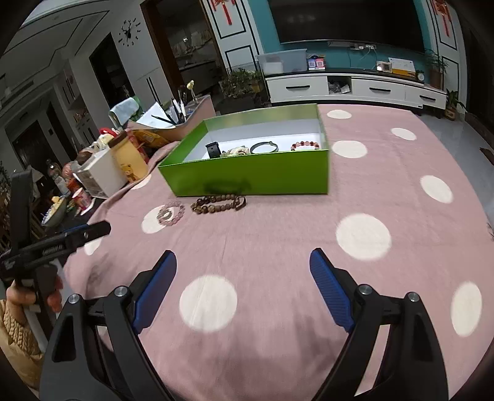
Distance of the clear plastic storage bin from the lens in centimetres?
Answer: 141.7 centimetres
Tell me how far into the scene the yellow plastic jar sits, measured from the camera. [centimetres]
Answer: 43.0 centimetres
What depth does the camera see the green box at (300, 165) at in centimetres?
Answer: 23.8 centimetres
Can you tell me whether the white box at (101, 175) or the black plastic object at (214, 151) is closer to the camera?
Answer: the black plastic object
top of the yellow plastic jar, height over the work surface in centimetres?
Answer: 13.1 centimetres
